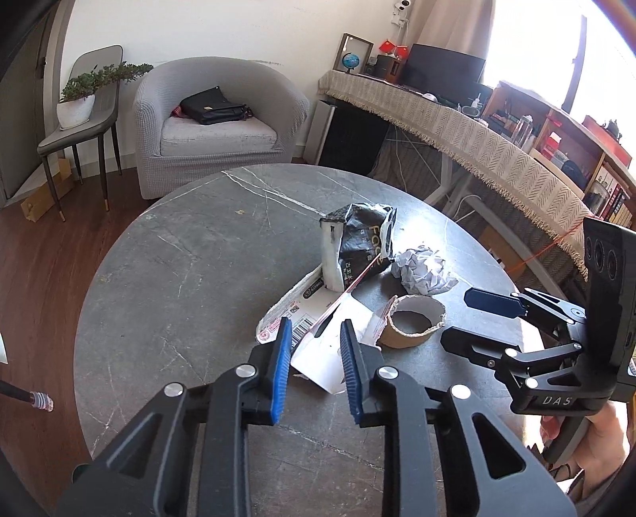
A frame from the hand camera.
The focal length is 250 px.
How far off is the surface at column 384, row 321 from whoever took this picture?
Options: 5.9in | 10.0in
5.9in
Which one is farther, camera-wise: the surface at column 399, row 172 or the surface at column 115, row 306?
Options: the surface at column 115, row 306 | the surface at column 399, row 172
the surface at column 399, row 172
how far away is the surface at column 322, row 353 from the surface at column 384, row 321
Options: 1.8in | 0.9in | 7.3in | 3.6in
1.8in
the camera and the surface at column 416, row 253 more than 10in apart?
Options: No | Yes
No
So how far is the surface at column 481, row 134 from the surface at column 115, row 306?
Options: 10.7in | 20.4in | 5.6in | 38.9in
38.9in
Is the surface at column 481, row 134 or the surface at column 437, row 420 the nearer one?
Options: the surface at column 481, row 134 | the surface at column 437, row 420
the surface at column 437, row 420
